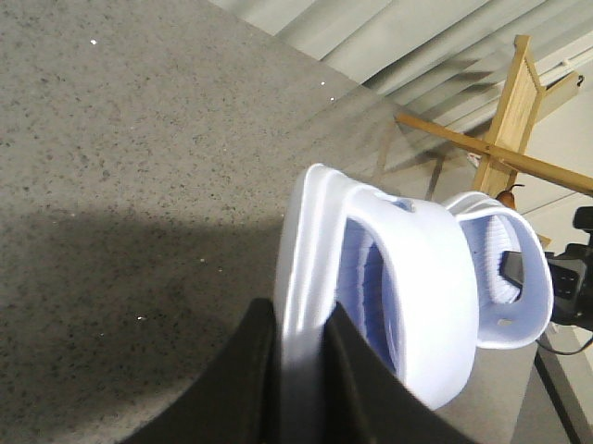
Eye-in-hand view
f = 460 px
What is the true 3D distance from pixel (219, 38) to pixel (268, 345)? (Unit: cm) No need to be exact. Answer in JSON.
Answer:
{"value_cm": 45}
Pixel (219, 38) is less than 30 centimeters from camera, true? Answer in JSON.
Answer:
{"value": false}
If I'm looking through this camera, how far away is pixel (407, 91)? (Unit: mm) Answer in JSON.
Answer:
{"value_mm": 1010}
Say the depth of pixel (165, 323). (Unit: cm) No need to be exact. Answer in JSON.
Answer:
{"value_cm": 28}
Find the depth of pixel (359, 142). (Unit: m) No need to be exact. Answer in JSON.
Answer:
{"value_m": 0.72}
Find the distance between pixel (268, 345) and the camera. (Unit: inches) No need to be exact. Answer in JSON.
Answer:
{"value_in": 4}
